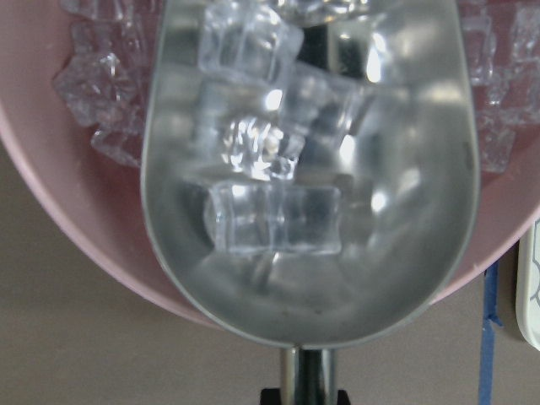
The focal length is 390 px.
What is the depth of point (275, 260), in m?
0.129
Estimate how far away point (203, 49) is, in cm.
12.5
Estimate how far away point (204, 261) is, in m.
0.122
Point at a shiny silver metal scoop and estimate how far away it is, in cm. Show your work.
Pixel: (403, 170)
Endpoints: (142, 175), (478, 175)
Size in the image = 478 − 142 = 336 px
True size ≈ 10.8 cm
Depth = focal length × true size / size in the image = 390 × 10.8 / 336 = 12.5 cm
